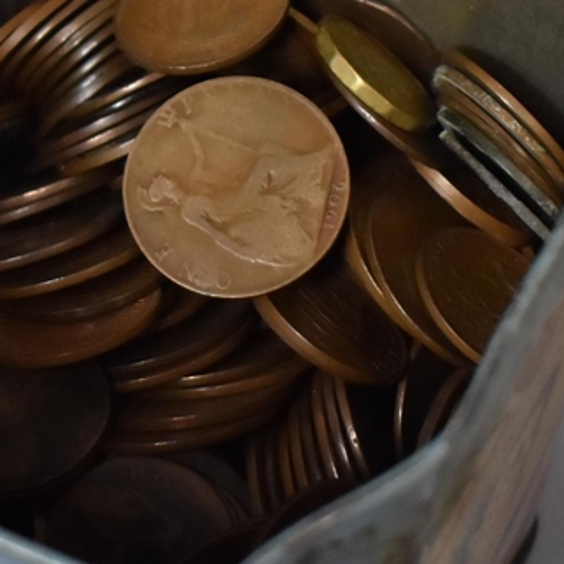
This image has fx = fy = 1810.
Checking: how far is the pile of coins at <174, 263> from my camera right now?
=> 0.252 metres
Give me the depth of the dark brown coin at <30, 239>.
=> 0.255 metres
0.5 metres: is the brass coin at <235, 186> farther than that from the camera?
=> no
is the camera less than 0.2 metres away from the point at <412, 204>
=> no
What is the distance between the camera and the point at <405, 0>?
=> 0.262 metres
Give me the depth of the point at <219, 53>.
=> 0.260 metres
